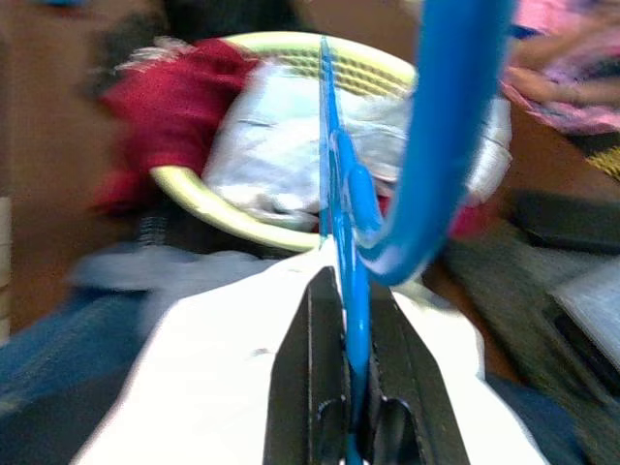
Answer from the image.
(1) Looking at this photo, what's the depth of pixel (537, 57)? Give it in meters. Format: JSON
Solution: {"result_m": 0.904}
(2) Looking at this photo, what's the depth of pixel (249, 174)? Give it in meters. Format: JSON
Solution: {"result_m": 0.312}
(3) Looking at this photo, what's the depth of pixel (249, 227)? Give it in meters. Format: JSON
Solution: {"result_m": 0.276}
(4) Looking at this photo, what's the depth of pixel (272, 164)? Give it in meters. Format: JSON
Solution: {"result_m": 0.312}
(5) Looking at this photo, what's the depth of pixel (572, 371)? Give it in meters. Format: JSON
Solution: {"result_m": 0.302}
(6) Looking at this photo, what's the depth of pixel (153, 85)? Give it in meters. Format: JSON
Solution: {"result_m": 0.337}
